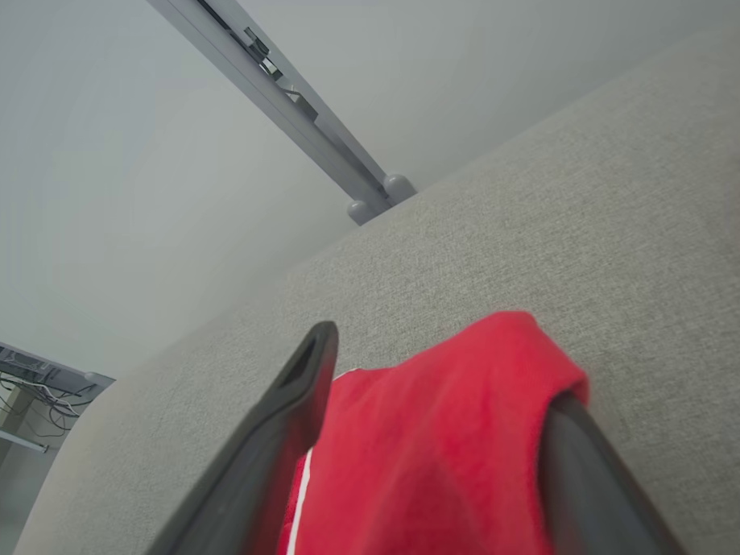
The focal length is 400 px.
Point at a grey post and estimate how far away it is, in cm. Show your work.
Position in the image: (277, 95)
Edges: (251, 101), (291, 63)
Size in pixels = √((291 − 251)² + (101 − 63)²) = 55 px
Real size ≈ 7.2 cm
Distance from the camera = focal length × real size ÷ size in pixels = 400 × 7.2 ÷ 55 = 52.4 cm
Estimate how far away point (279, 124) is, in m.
0.54
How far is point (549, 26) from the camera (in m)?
0.46
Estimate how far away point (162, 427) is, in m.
0.36
